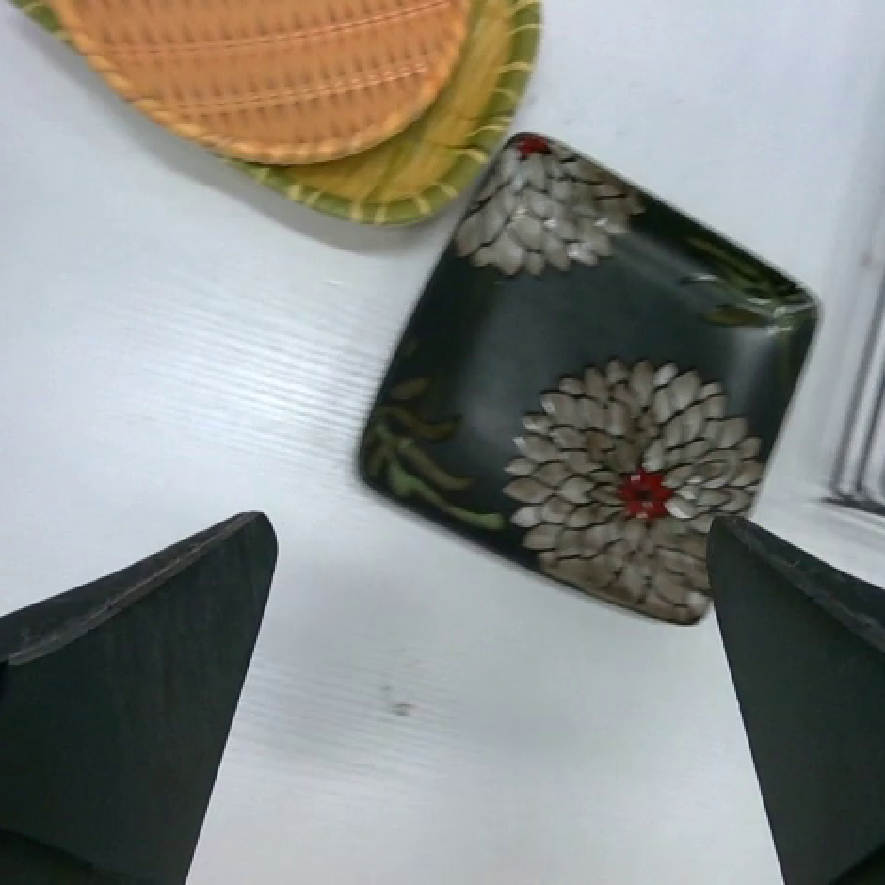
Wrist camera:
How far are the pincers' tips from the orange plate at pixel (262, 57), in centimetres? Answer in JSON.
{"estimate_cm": 27.6}
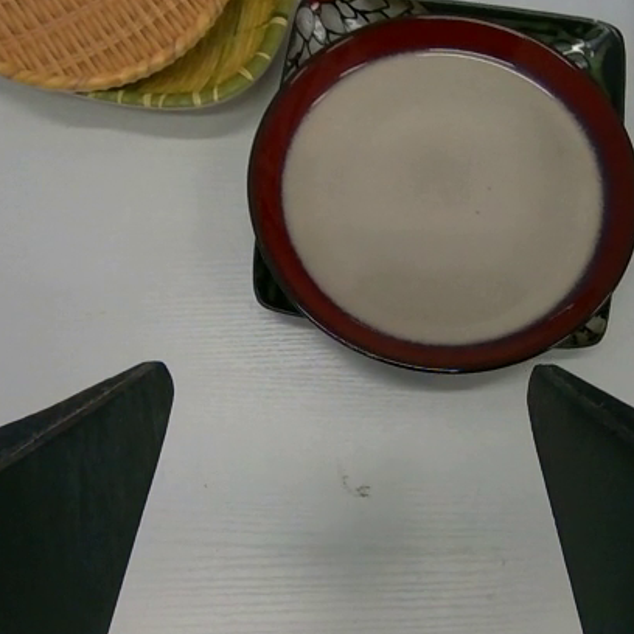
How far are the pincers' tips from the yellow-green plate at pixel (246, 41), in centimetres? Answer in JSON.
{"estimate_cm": 26.7}
